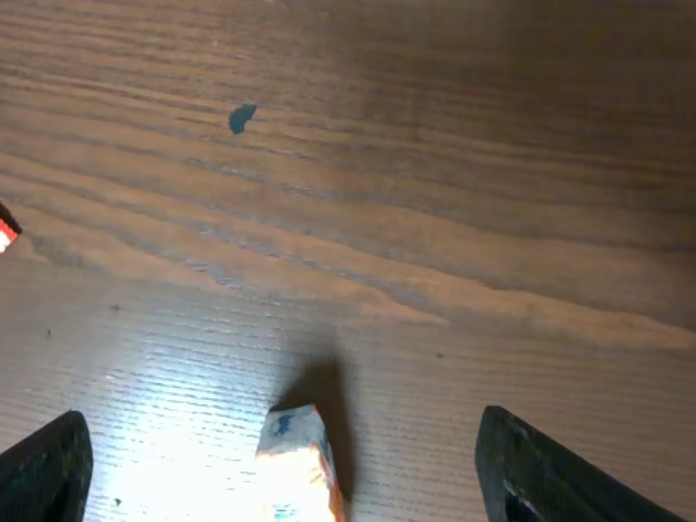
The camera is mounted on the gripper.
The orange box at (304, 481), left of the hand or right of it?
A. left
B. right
B
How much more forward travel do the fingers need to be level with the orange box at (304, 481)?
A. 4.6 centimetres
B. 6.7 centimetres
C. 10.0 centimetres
B
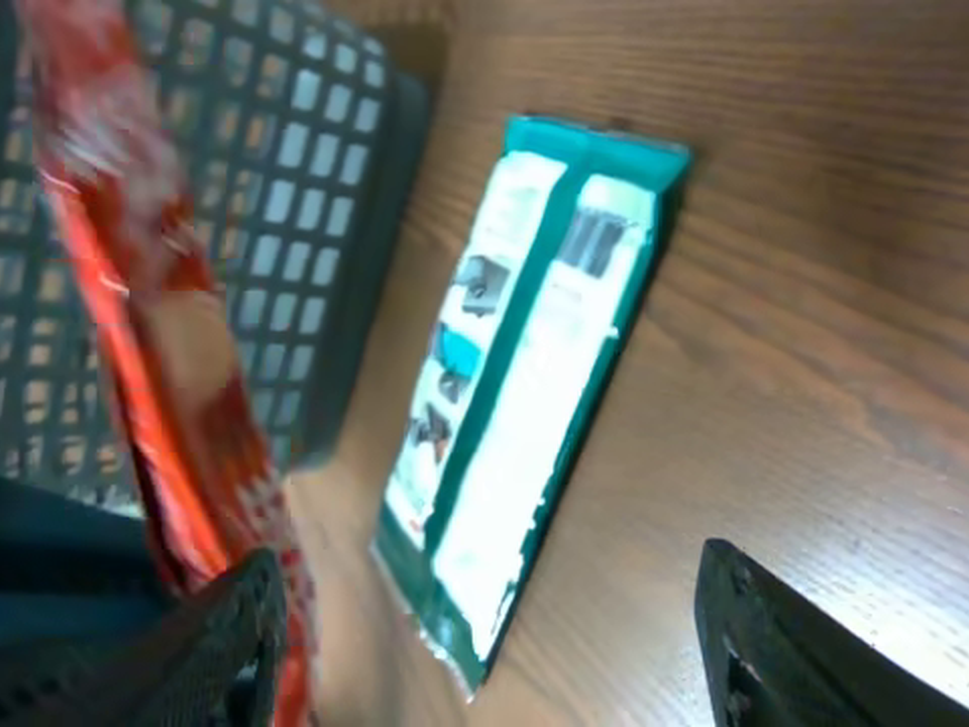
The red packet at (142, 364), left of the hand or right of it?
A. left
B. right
A
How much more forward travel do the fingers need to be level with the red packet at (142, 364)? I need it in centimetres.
0.7 centimetres
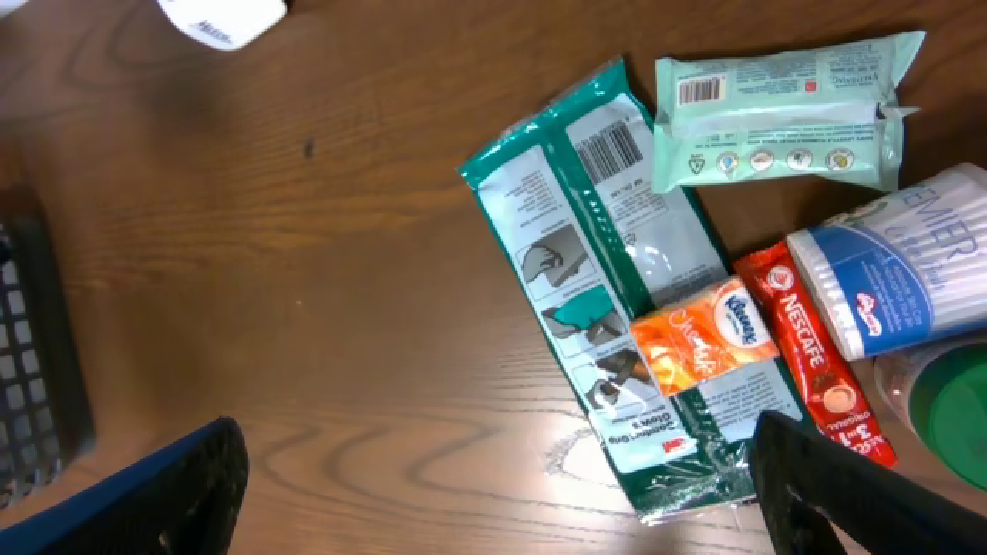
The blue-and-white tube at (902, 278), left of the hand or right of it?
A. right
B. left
A
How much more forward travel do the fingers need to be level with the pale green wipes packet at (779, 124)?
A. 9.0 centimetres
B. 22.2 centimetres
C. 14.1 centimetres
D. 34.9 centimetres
B
